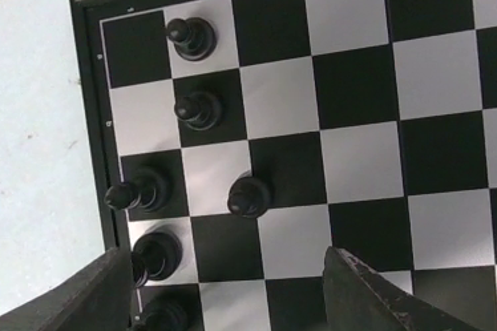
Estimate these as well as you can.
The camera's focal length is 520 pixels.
Prompt: is the black chessman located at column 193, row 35 too far away for the fingertips if they can only reach 20 cm?
Response: No.

Prompt: When the black pawn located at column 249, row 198 is moved to the board located at column 432, row 83, does it go right or left in the photo?
Response: Right.

Prompt: What vertical direction in the picture is the black pawn from the board located at column 432, row 83, up or down?
Response: Down.

